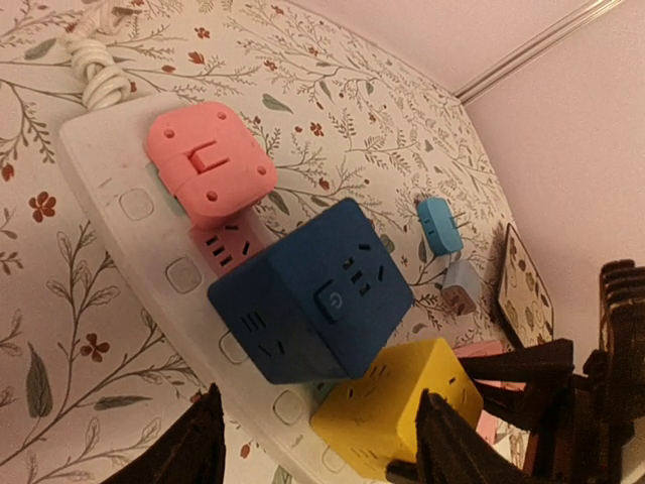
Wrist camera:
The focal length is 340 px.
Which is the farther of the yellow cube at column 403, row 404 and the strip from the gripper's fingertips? the strip
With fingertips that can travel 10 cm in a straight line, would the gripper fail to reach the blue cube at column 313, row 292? no
